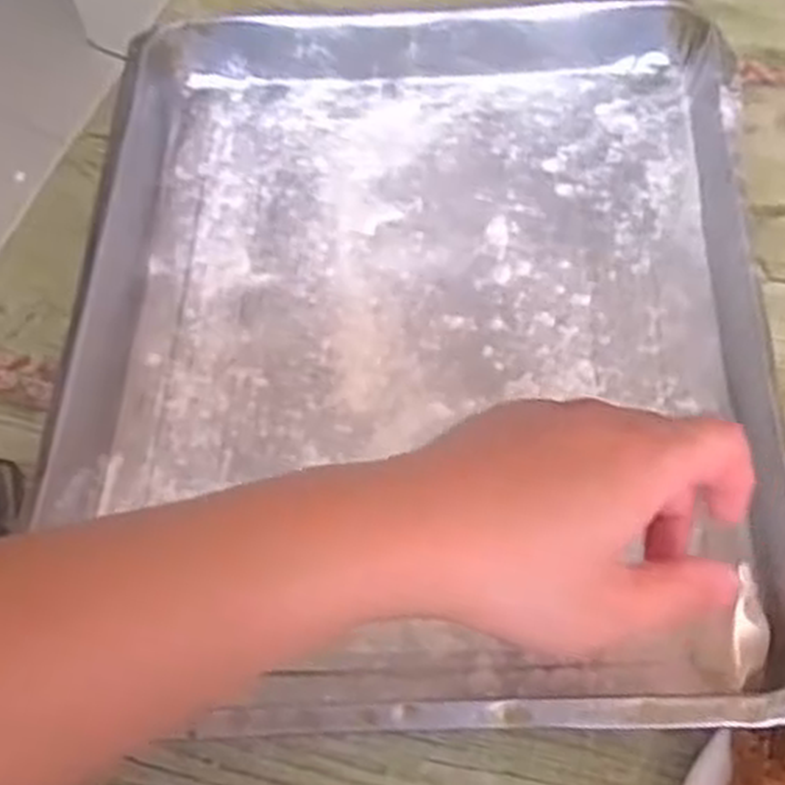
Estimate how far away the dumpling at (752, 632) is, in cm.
40.5
